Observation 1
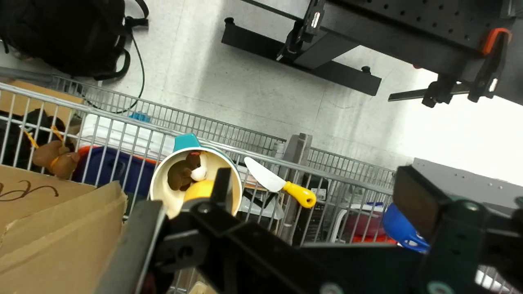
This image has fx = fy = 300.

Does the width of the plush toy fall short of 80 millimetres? Yes
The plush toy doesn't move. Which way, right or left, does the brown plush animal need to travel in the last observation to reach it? Right
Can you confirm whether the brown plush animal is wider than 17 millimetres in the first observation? Yes
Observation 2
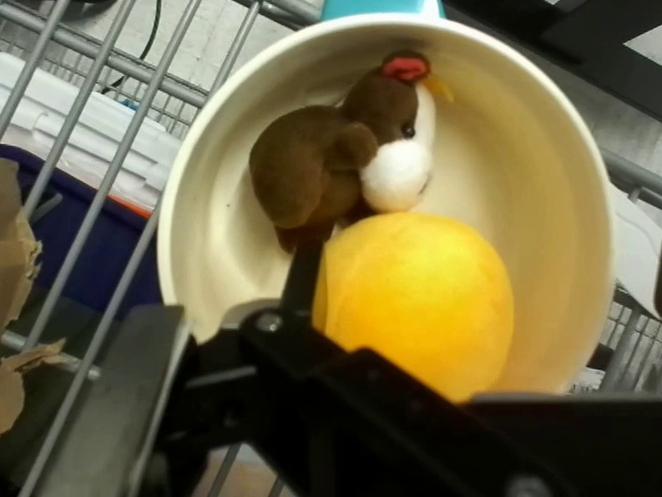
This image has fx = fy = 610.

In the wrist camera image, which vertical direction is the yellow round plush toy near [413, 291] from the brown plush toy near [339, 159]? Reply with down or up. Down
